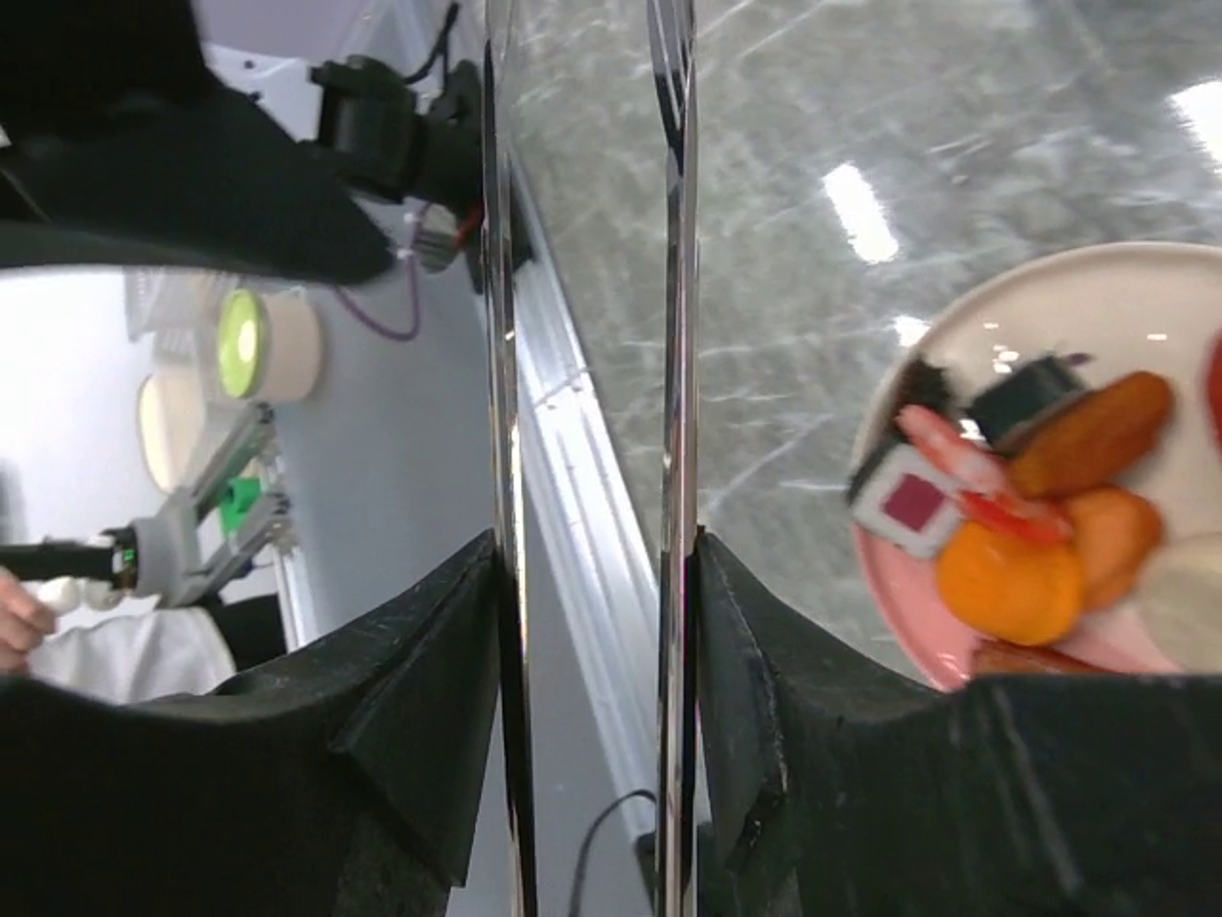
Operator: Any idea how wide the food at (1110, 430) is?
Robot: roughly 3.0 centimetres
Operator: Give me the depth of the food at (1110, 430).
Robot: The camera is 27.6 centimetres from the food at (1110, 430).
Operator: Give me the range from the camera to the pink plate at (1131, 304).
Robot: 29.6 centimetres.
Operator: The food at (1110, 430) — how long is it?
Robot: About 6.6 centimetres.
